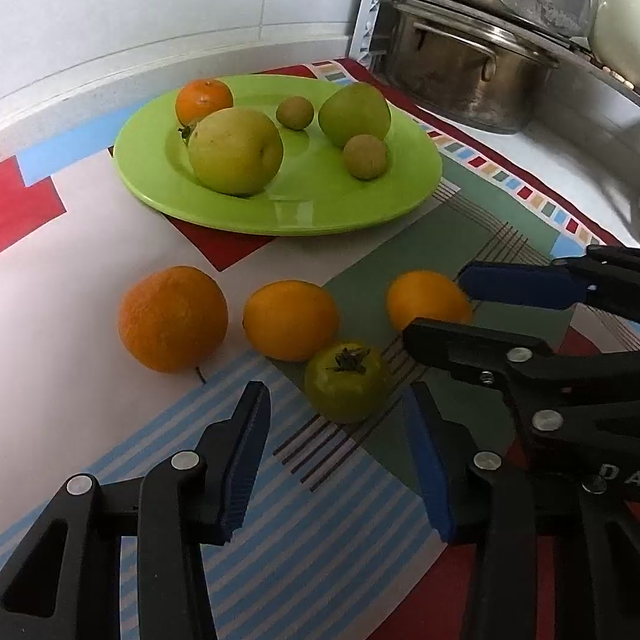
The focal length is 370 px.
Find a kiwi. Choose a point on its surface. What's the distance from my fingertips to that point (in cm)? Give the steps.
Where the fingertips would meet: pixel (336, 392), depth ≈ 13.1 cm
Kiwi: pixel (366, 154), depth ≈ 21.2 cm
Ahead = object depth − fingertip depth = 21.2 − 13.1 = 8.1 cm
Right of the fingertips ≈ 1.8 cm
Down from the fingertips ≈ -12.0 cm
Straight-line distance = √(ahead² + right² + down²) = √(8.1² + 1.8² + (-12.0)²) = 14.6 cm
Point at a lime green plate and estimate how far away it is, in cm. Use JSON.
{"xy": [312, 197], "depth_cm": 20.6}
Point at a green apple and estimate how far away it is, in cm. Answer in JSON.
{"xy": [235, 151], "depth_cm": 16.8}
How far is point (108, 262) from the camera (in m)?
0.16
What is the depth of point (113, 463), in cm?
10.5
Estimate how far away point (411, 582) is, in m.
0.10
